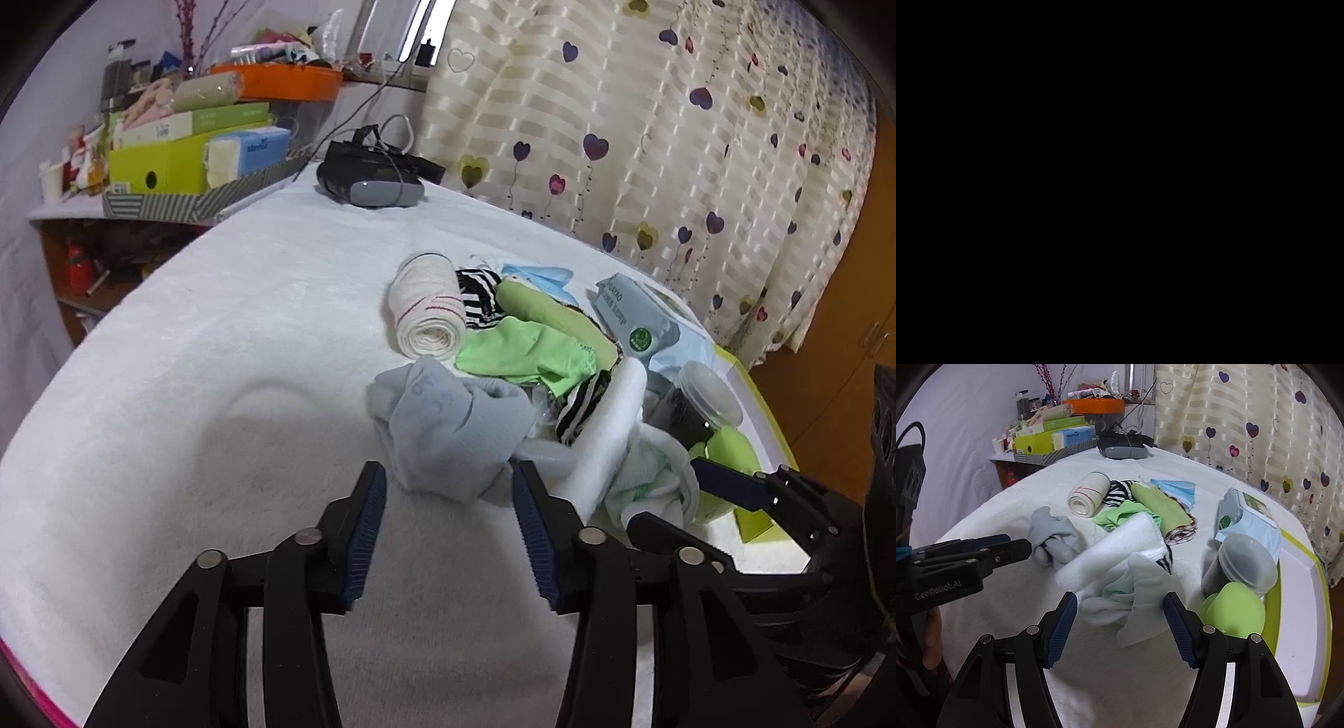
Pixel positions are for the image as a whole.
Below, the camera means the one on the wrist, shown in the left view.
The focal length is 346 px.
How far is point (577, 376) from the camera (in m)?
0.213
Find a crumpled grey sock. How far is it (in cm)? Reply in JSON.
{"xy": [444, 426], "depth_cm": 13.8}
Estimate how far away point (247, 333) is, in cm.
19.2
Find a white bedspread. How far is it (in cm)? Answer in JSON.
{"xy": [225, 365], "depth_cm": 17.1}
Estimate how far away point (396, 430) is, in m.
0.147
